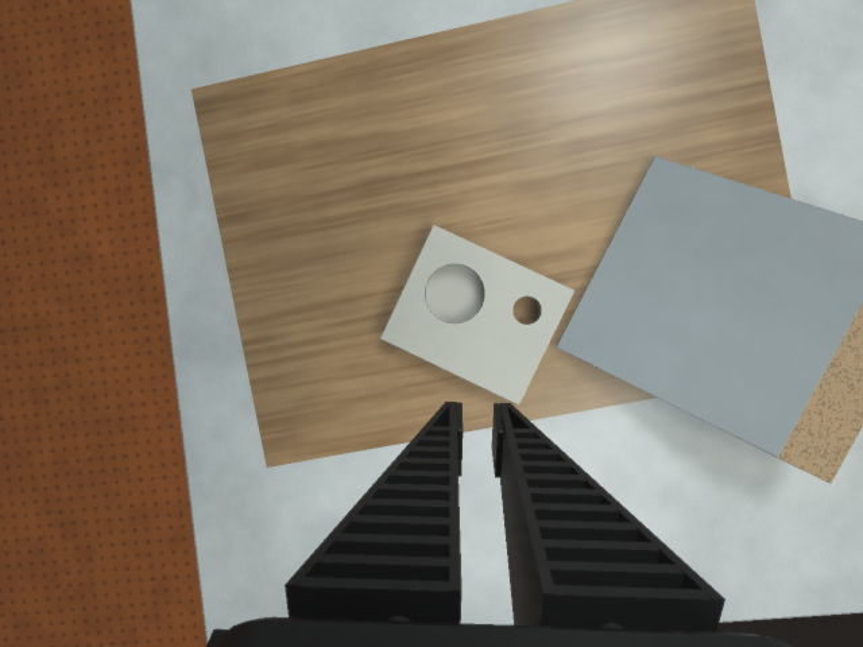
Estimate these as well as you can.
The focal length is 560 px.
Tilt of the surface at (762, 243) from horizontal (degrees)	22 deg
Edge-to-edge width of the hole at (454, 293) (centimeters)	3.3 cm
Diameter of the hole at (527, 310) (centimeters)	1.5 cm
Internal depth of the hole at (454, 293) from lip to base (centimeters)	1.1 cm
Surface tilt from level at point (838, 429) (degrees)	0 deg
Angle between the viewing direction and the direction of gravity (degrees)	4 deg
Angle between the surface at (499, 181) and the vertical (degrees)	90 deg
